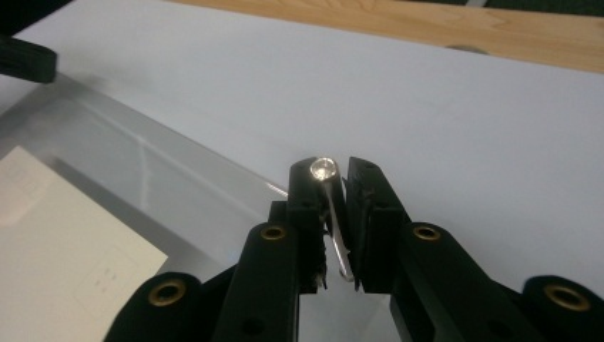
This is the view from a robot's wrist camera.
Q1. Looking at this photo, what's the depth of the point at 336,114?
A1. approx. 21.3 centimetres

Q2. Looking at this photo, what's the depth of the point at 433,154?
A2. approx. 17.8 centimetres

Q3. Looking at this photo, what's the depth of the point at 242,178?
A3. approx. 19.6 centimetres

